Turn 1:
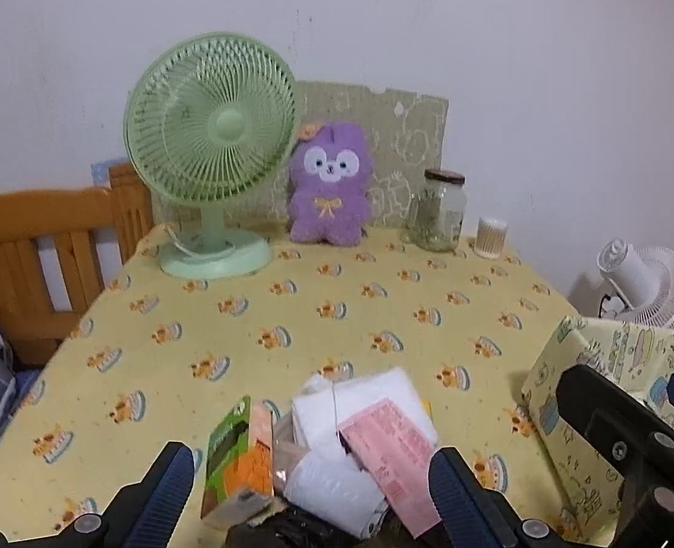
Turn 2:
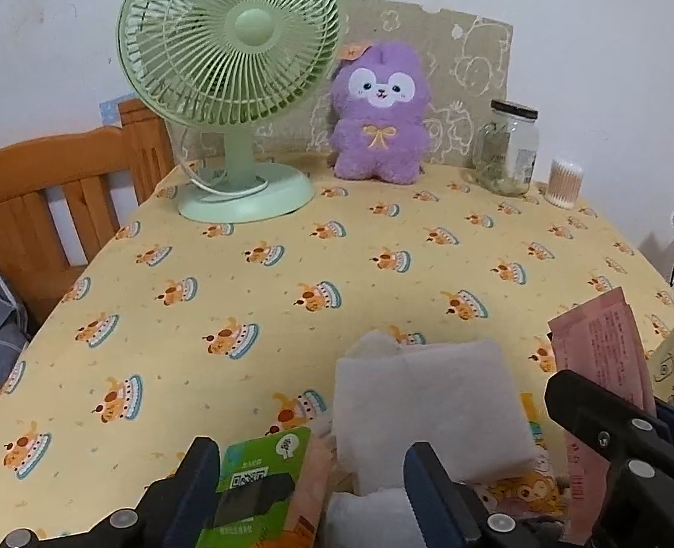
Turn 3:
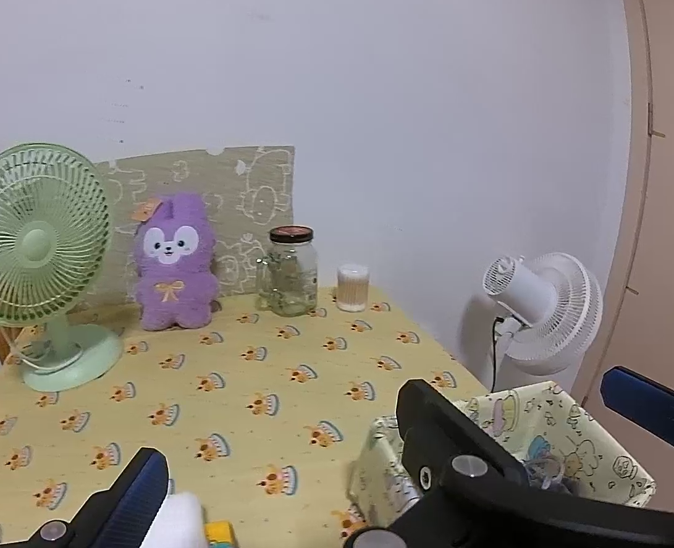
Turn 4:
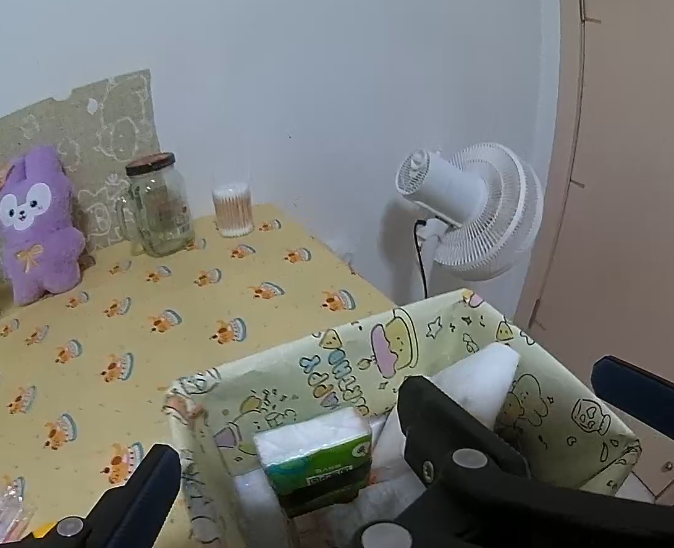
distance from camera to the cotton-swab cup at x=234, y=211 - 54 cm
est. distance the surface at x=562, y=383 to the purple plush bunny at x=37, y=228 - 58 cm
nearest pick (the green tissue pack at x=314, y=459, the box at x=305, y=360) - the green tissue pack
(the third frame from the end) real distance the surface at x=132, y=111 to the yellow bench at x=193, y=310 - 44 cm
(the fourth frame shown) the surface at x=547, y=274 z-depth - 111 cm
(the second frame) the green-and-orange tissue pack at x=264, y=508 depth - 11 cm
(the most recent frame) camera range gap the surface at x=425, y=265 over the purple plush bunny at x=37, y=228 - 34 cm
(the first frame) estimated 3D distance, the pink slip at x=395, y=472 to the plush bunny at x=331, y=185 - 49 cm
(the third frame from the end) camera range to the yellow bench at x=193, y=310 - 27 cm
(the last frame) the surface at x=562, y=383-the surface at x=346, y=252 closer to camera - the surface at x=562, y=383
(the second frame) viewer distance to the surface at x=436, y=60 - 52 cm
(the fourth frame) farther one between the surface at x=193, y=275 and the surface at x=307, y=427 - the surface at x=193, y=275
